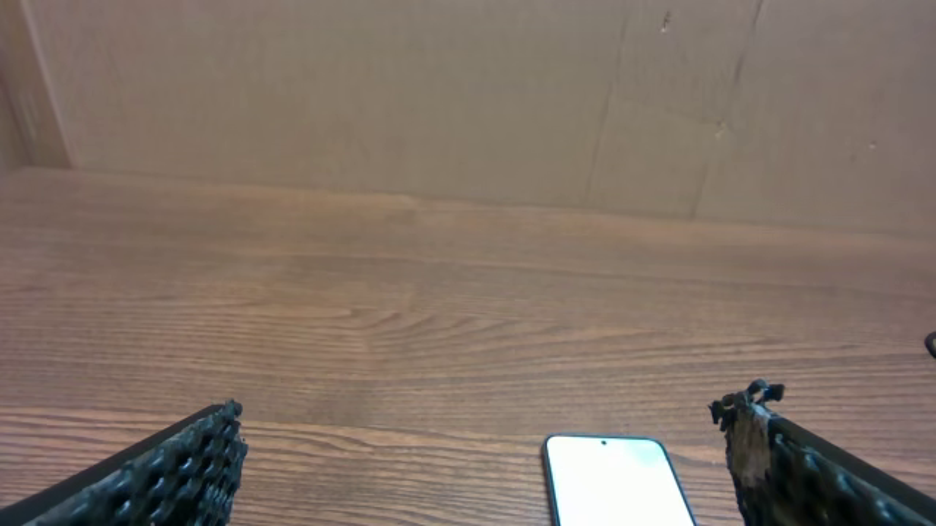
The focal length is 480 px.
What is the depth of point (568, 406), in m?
0.33
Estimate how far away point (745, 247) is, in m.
0.56
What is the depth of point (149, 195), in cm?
56.2
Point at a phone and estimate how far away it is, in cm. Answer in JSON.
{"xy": [616, 488], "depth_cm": 26.6}
